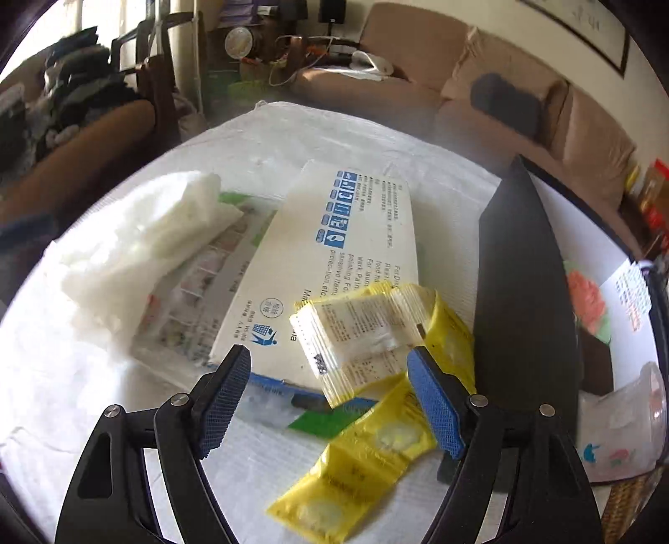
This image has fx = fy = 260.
- Determine whether pixel (x=176, y=224) or the black box at (x=523, y=293) is closer to the camera.
- The black box at (x=523, y=293)
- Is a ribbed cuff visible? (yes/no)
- No
- From the camera, how far is the yellow sachets at (x=376, y=331)?
- Around 14.6 cm
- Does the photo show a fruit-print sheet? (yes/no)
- No
